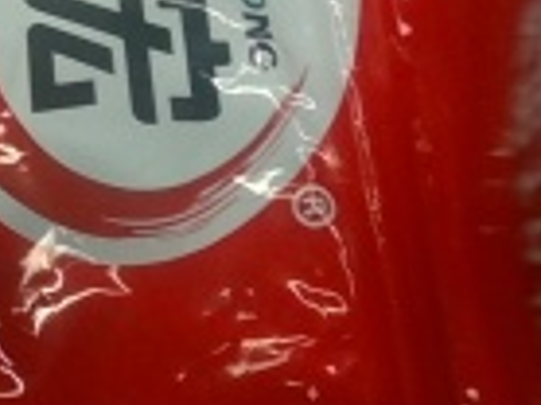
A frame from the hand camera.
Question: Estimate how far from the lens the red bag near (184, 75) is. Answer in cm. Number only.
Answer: 11.2

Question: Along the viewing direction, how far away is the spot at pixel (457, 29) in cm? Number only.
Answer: 9.5

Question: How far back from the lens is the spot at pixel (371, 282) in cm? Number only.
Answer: 9.1

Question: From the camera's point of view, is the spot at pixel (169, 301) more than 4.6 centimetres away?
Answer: Yes.

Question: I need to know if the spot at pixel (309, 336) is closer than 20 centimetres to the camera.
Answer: Yes.

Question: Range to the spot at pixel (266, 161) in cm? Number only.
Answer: 11.2

